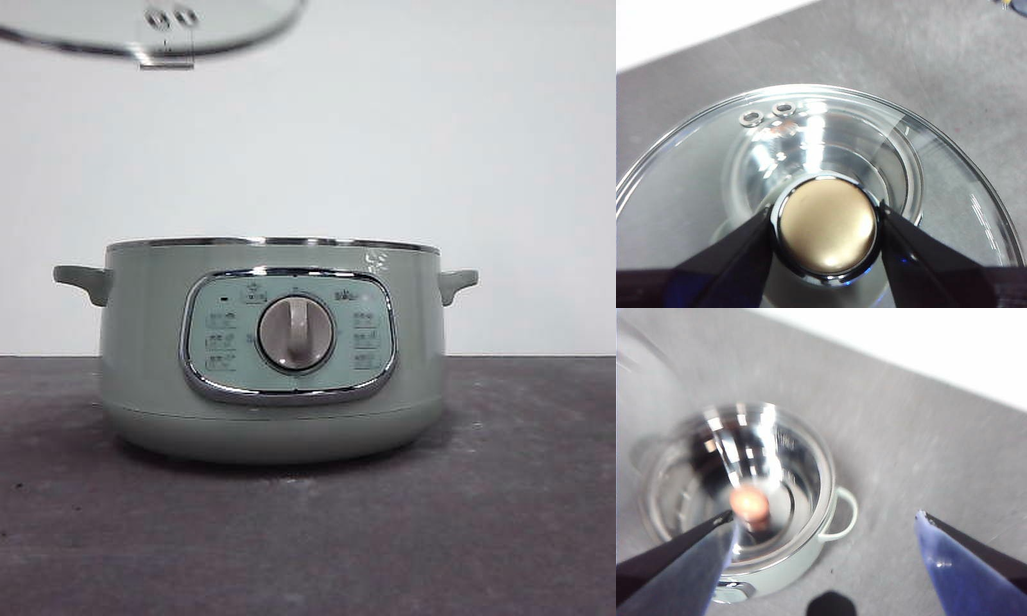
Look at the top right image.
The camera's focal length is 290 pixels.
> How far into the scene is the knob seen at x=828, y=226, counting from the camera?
10.5 cm.
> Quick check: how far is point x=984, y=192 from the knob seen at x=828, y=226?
12.0 cm.
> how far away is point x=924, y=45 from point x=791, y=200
73.0 cm.
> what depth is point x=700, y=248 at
37.3 cm.
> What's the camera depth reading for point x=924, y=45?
72.8 cm.
